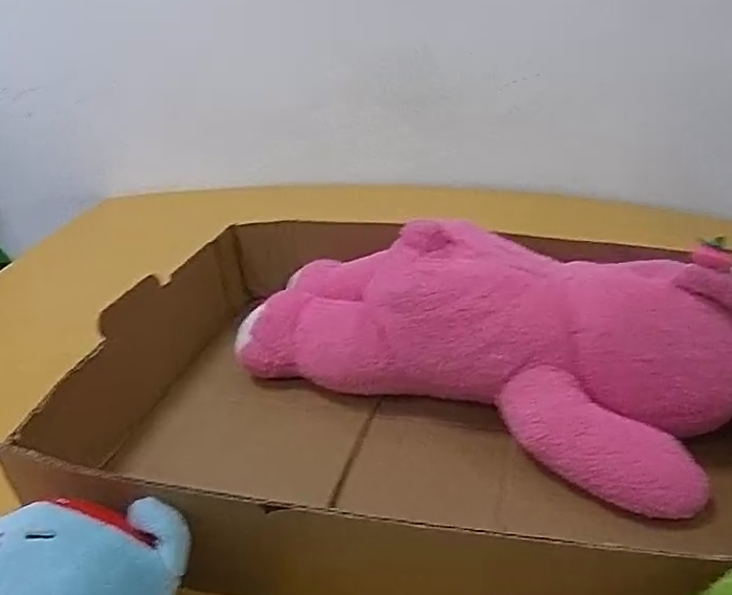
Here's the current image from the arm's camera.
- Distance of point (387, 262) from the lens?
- ~43.2 cm
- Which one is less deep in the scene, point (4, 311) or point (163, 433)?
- point (163, 433)
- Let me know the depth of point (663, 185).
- ~90.5 cm
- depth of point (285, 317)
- ~47.0 cm
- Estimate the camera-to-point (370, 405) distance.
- ~45.0 cm
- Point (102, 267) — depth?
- ~78.6 cm
